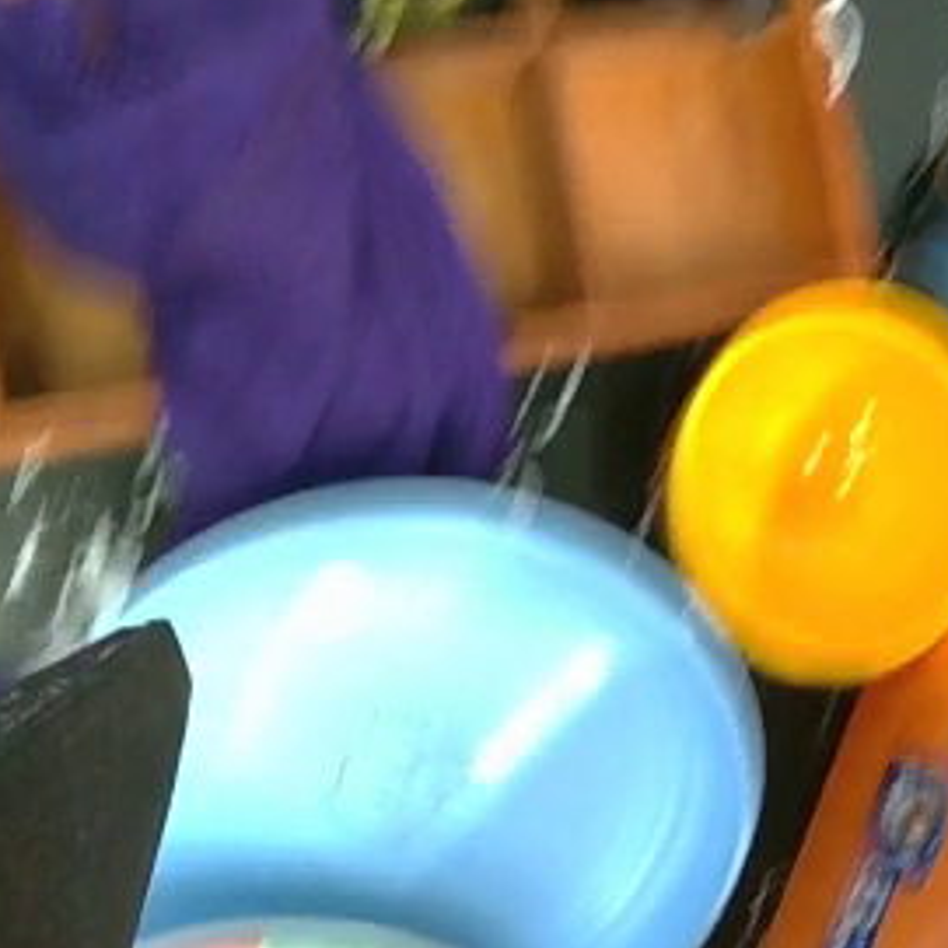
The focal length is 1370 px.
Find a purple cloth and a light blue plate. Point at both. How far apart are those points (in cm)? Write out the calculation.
Purple cloth: at (183, 117), depth ≈ 30.8 cm
Light blue plate: at (477, 729), depth ≈ 39.8 cm
Offset in the image plane ≈ 16.5 cm
Depth offset = 39.8 − 30.8 = 9.0 cm
Straight-line distance = √(offset in the image plane² + depth offset²) = √(16.5² + 9.0²) = 18.8 cm
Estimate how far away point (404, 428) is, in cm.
37.1
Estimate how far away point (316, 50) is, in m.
0.327
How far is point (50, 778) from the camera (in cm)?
11.1
